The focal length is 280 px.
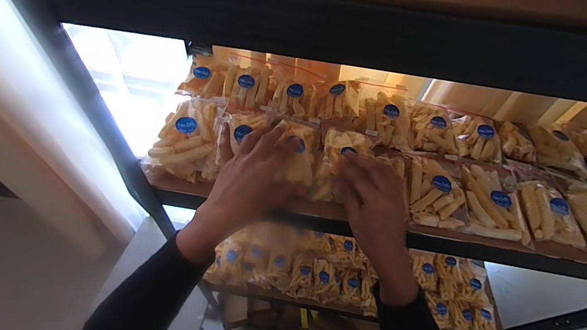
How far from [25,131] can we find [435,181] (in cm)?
114.5

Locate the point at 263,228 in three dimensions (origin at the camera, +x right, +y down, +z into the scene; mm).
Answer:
(-88, 185, 826)

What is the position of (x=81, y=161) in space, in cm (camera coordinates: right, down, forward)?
(-74.9, -1.2, 99.7)

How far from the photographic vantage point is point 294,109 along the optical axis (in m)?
0.491

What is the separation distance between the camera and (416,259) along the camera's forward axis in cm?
80.0

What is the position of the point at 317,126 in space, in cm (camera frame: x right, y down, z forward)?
(4.2, -6.6, 48.5)

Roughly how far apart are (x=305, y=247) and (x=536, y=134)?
0.576 metres

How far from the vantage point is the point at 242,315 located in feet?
3.439

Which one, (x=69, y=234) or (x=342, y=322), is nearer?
(x=342, y=322)

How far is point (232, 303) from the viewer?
106.4 centimetres

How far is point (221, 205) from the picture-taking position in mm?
335

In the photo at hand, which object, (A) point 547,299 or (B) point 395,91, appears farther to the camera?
(A) point 547,299

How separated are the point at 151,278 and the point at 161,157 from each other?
16.1cm

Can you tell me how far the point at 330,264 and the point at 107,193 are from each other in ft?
2.980

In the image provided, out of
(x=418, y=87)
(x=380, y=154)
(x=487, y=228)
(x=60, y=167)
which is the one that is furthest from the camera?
(x=60, y=167)

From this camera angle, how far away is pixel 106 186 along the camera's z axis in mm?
1094

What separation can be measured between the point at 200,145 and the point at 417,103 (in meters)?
0.425

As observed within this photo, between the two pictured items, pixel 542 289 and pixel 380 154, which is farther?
pixel 542 289

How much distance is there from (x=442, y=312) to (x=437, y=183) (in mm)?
546

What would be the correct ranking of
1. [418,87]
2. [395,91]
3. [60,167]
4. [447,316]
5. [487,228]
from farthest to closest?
[60,167] → [447,316] → [418,87] → [395,91] → [487,228]

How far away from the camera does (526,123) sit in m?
0.563

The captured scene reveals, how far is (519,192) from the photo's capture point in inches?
17.63

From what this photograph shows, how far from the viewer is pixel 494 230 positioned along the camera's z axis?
0.408m
